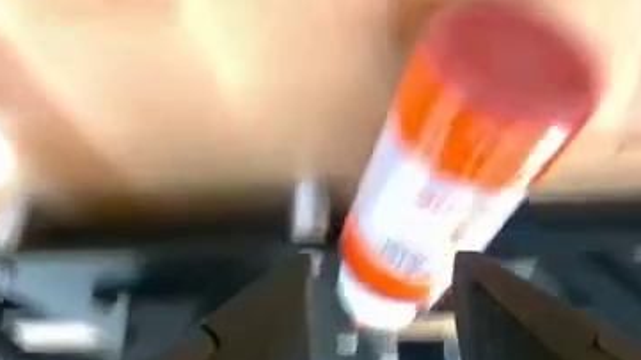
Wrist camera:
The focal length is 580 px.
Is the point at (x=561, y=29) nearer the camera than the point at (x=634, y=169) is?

yes

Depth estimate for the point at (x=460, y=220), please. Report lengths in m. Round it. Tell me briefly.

In camera coordinates, the point at (x=460, y=220) has a depth of 0.12m.

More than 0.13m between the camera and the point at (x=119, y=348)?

yes

